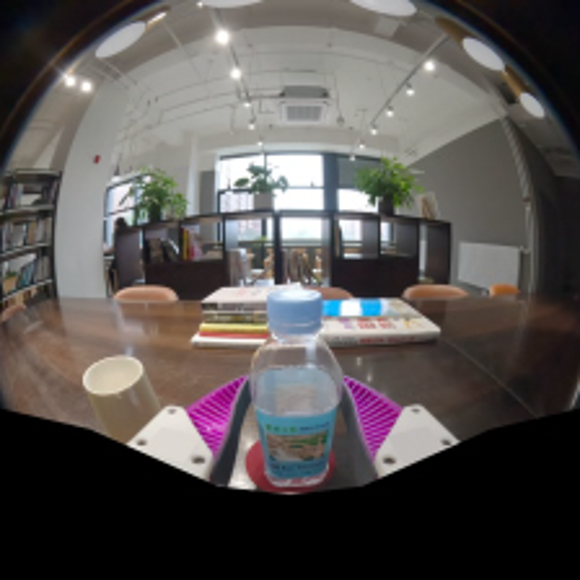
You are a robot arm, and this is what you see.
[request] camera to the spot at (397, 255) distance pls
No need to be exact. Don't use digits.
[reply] One hundred sixty centimetres.
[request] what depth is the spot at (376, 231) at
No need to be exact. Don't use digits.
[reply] One hundred fifty-seven centimetres.
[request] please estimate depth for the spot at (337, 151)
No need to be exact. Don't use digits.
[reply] Five hundred forty-three centimetres.
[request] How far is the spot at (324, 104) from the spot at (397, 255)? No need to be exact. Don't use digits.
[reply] Two hundred sixty-nine centimetres.
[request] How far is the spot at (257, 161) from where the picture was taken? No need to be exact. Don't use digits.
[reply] Five hundred sixty-four centimetres.
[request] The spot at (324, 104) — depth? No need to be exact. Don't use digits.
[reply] Two hundred fifty-one centimetres.
